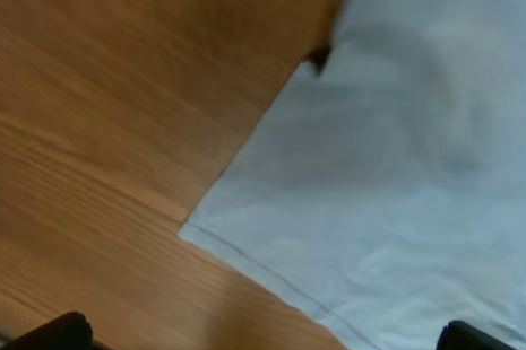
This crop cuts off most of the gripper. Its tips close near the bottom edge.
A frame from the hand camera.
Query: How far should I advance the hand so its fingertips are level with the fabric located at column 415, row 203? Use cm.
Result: 10.6 centimetres.
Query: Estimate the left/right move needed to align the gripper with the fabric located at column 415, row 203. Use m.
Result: 0.080 metres right.
